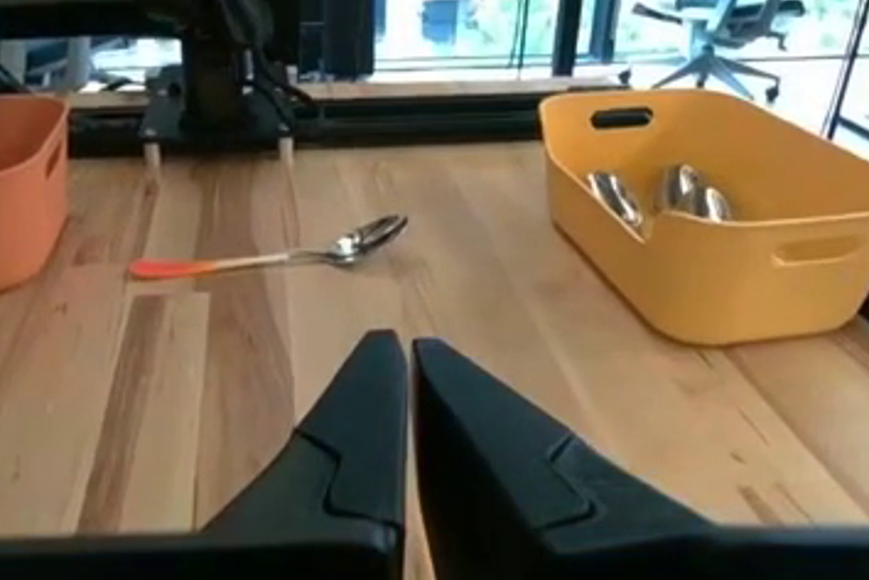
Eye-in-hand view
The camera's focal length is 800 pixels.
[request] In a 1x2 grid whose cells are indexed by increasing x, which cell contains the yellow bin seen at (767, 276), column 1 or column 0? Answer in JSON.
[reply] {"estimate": "column 1"}
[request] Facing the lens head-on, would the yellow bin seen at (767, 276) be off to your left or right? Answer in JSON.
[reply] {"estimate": "left"}
